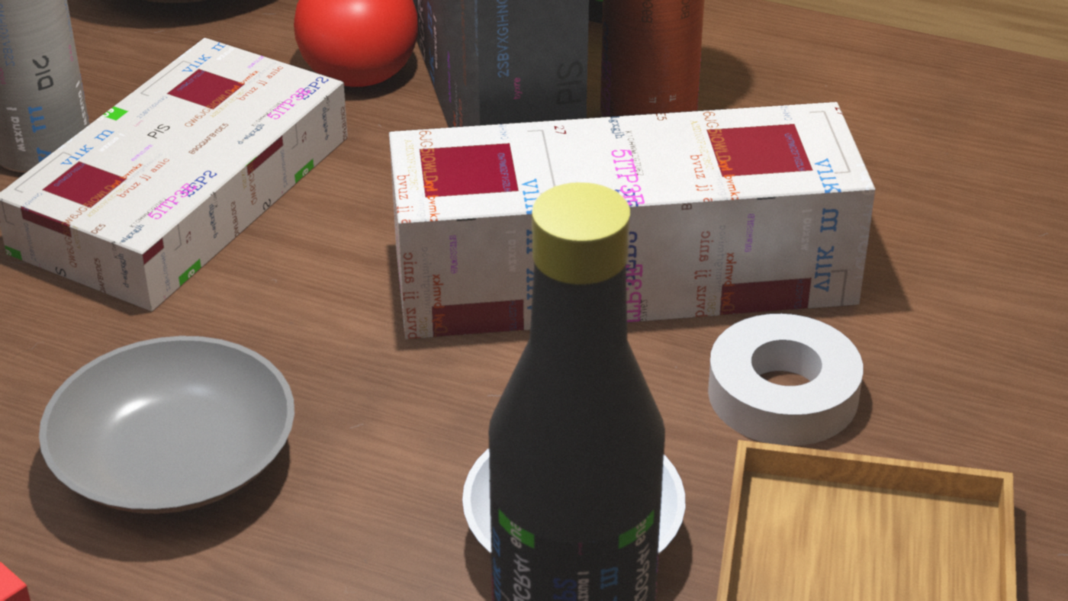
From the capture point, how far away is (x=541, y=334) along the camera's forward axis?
59.5cm

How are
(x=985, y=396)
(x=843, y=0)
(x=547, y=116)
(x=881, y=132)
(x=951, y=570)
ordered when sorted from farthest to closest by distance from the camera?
(x=843, y=0)
(x=881, y=132)
(x=547, y=116)
(x=985, y=396)
(x=951, y=570)

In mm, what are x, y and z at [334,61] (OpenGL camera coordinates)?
(-108, 130, -1018)

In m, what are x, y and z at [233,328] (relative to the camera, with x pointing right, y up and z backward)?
(-0.143, -0.013, -0.890)

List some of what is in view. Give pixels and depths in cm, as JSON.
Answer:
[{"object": "box", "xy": [686, 194], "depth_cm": 85.4}, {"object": "bottle", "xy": [577, 421], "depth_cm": 60.3}]

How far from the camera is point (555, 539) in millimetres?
627

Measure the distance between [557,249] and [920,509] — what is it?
11.51 inches

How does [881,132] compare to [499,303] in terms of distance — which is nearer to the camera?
[499,303]

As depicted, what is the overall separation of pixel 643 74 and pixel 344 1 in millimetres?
167

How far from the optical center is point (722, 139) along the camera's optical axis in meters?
0.89

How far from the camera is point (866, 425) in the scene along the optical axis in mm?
838

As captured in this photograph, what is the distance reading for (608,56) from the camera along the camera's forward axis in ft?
3.25

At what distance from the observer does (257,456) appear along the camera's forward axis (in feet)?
2.66

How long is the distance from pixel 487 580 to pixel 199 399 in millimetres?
168

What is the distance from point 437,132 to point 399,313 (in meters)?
0.09

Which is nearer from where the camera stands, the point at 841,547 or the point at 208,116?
the point at 841,547

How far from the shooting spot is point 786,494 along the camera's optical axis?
2.625 feet

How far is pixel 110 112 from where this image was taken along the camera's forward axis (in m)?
0.97
